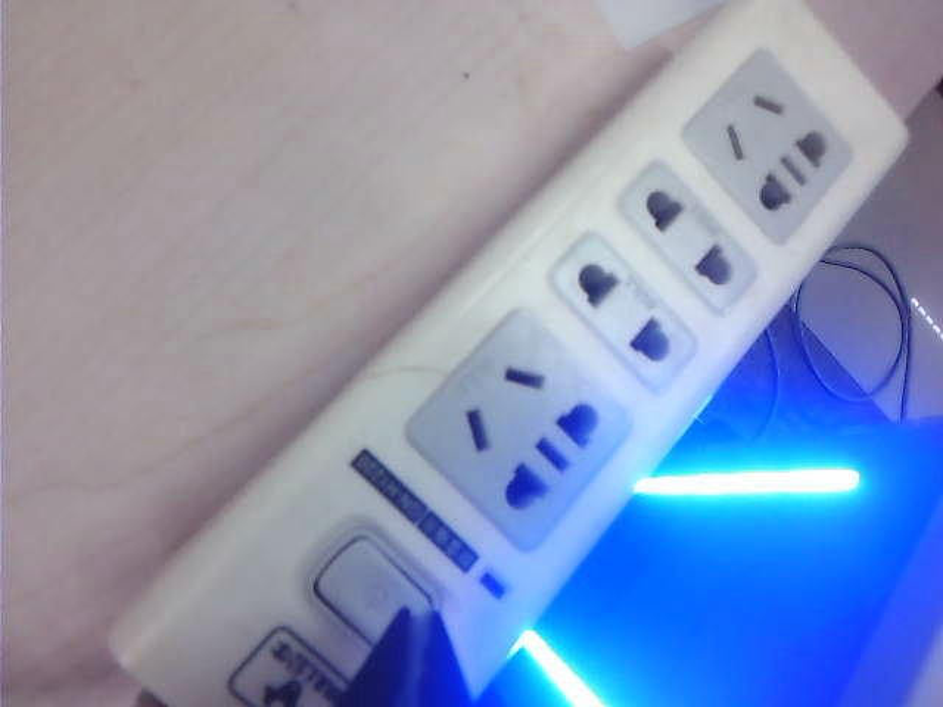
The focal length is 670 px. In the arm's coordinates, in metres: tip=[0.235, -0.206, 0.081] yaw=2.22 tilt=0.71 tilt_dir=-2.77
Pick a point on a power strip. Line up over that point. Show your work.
Power strip: pixel (473, 463)
Going straight down, the gripper lands at: (399, 594)
Gap right in the image ~ 0.012 m
Gap up in the image ~ 0.022 m
Image right, in the arm's axes = (cos(yaw), sin(yaw)) = (cos(2.22), sin(2.22)) = (-0.605, 0.797)
Image up, in the arm's axes = (-sin(yaw), cos(yaw)) = (-0.797, -0.605)
Move = gap right * image right + gap up * image up = 0.012 * (-0.605, 0.797) + 0.022 * (-0.797, -0.605) = (-0.025, -0.004) m
Target = tip + move = (0.235, -0.206) + (-0.025, -0.004) = (0.210, -0.210) m
Distance to move = sqrt((-0.025)**2 + (-0.004)**2) = 0.025 m
Lined up to begin with (within 0.02 m)? 0.025 >= 0.02, so no
